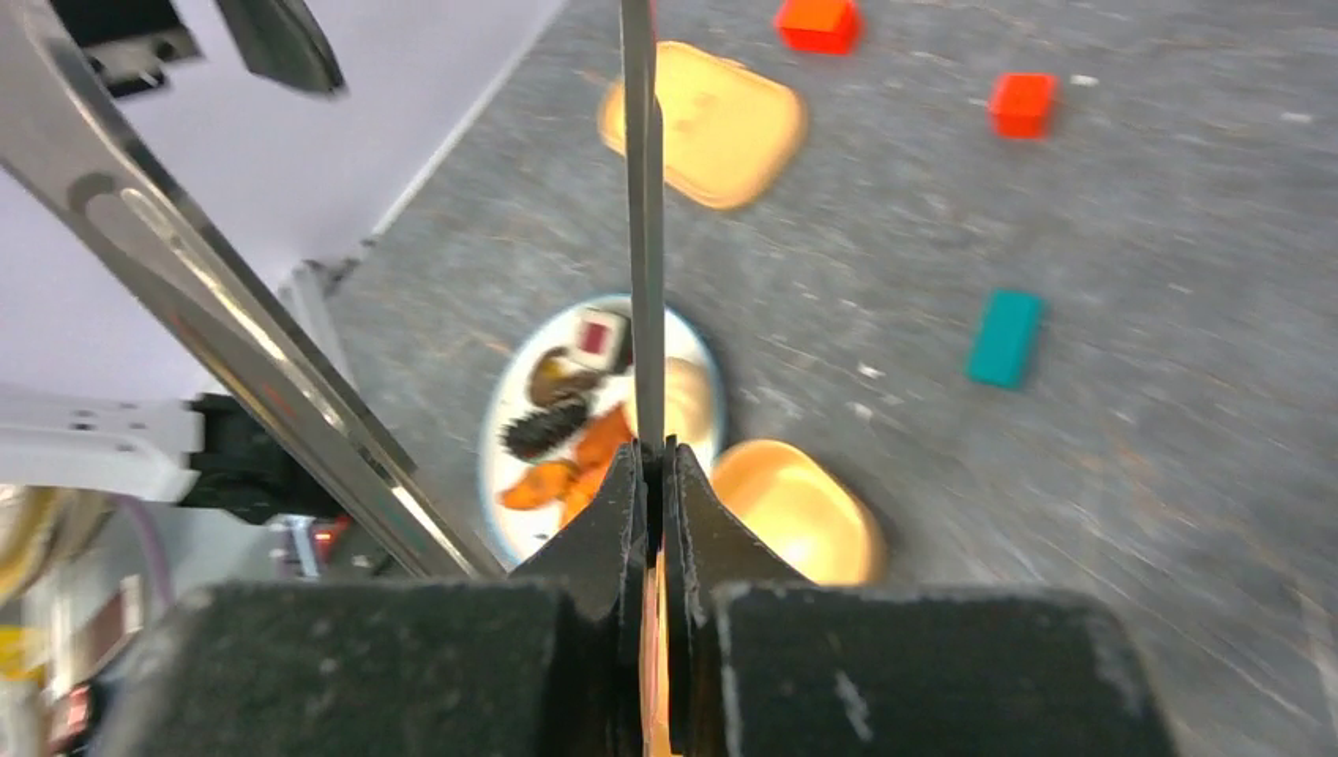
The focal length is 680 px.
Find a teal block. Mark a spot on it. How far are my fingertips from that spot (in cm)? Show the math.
Where the fingertips would meet: pixel (658, 458), depth ≈ 15.0 cm
Teal block: pixel (1010, 322), depth ≈ 35.6 cm
Ahead = object depth - fingertip depth = 35.6 - 15.0 = 20.6 cm
Right of the fingertips ≈ 18.2 cm
Down from the fingertips ≈ -4.7 cm
Total distance = √(ahead² + right² + down²) = √(20.6² + 18.2² + (-4.7)²) = 27.9 cm
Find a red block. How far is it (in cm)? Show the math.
Position in the image: (1024, 90)
Edges: (1023, 73), (1023, 137)
Size in pixels = 137 - 73 = 64 px
True size ≈ 3.4 cm
Distance from the camera = focal length × true size / size in pixels = 680 × 3.4 / 64 = 36.1 cm
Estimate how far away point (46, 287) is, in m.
0.67
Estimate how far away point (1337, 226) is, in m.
0.31
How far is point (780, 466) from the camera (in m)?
0.39
